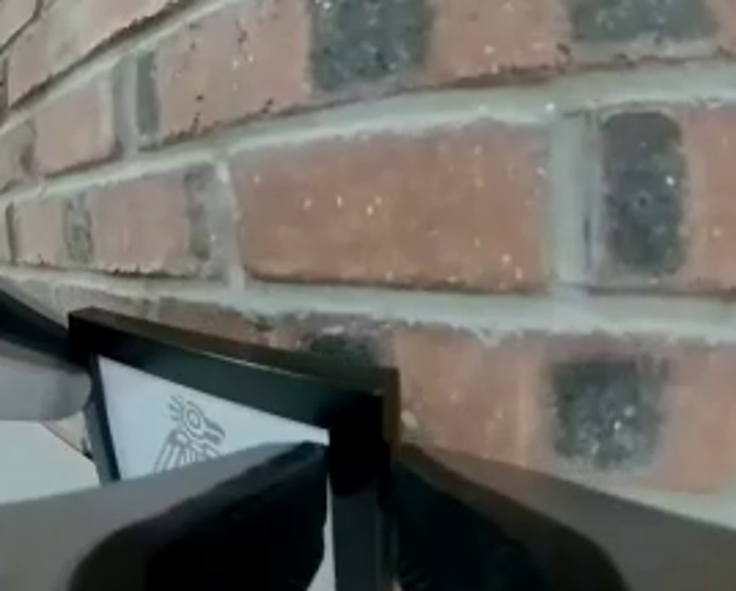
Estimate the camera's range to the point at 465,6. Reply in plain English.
97 millimetres.

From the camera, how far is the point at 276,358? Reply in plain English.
124 millimetres, roughly.

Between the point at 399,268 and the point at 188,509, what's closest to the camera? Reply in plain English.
Going with the point at 188,509.

